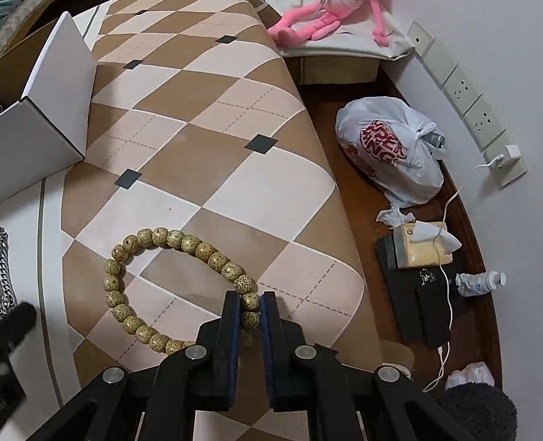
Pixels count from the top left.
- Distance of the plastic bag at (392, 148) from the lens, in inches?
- It's about 19.0 in away.
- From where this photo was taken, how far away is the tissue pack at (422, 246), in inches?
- It's roughly 20.1 in from the lens.
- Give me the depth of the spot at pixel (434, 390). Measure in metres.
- Roughly 0.472 m.
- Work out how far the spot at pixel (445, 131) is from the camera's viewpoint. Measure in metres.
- Its depth is about 0.546 m.
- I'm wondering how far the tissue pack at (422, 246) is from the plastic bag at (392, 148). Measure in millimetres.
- approx 216 mm
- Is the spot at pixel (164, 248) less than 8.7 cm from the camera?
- no
